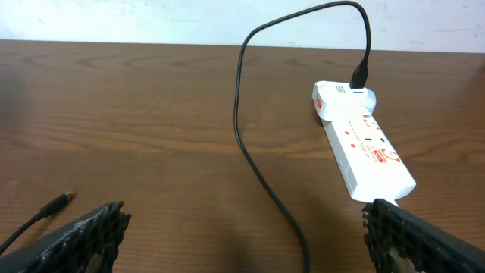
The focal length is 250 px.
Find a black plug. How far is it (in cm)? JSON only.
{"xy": [361, 73], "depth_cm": 29.7}
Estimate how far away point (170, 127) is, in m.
0.336
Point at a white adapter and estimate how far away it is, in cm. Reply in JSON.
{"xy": [377, 178], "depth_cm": 23.5}
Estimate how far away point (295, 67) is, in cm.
47.2
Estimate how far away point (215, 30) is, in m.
0.548
